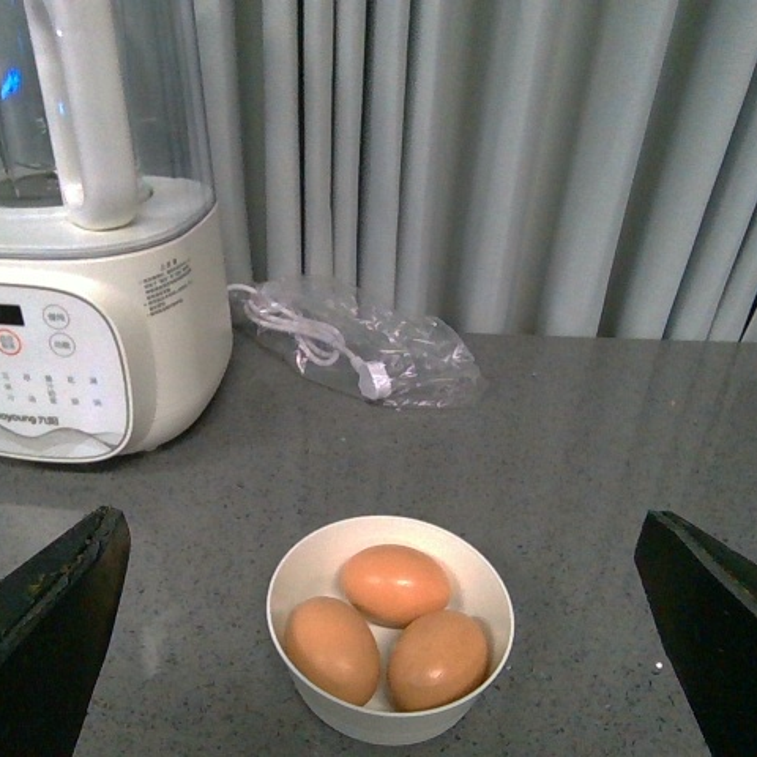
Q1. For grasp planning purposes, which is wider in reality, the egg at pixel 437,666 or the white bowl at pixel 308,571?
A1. the white bowl

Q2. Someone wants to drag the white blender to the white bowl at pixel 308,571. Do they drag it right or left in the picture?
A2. right

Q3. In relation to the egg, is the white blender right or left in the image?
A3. left

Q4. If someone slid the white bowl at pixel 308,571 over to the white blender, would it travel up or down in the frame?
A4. up

